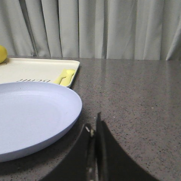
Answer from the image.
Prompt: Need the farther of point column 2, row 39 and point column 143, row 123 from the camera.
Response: The farther one is point column 2, row 39.

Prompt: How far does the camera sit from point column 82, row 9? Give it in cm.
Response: Maybe 67.1 cm.

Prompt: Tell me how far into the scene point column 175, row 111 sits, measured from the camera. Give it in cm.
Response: Looks like 34.9 cm.

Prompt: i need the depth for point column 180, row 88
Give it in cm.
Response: 46.0 cm, roughly.

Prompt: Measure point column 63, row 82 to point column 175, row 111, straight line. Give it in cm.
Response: Close to 26.1 cm.

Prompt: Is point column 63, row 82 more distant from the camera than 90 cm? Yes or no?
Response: no

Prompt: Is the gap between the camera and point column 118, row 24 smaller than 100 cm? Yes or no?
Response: yes

